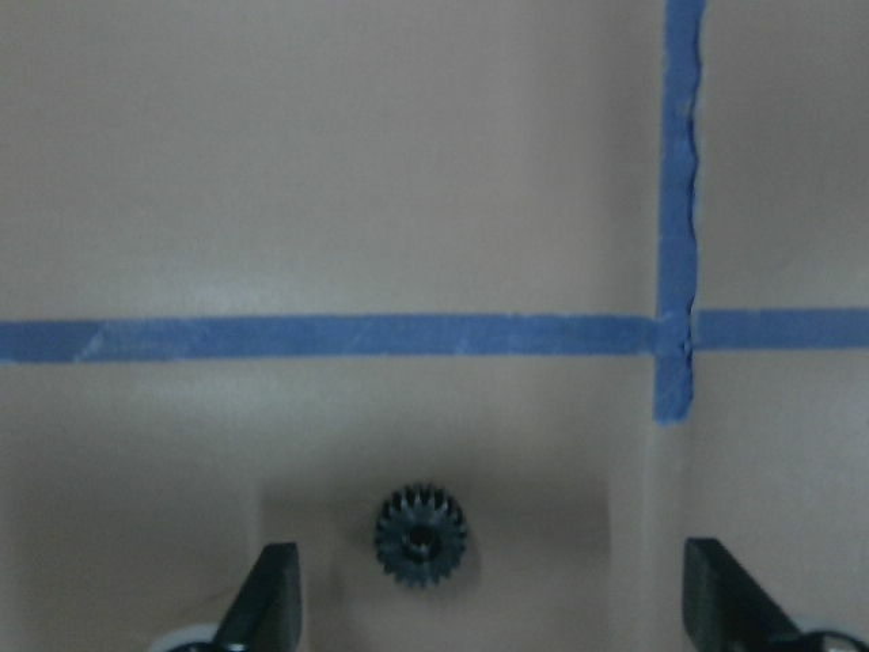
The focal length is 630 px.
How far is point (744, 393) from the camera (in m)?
0.156
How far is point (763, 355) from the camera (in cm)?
15.5
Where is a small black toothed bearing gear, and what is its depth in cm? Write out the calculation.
Position in the image: (421, 537)
Opposite edges: (420, 485), (420, 586)
Apparent size = 586 - 485 = 101 px
Physical size ~ 2.3 cm
Distance from the camera = focal length * physical size / apparent size = 630 * 2.3 / 101 = 14.3 cm
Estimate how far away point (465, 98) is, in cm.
14.8
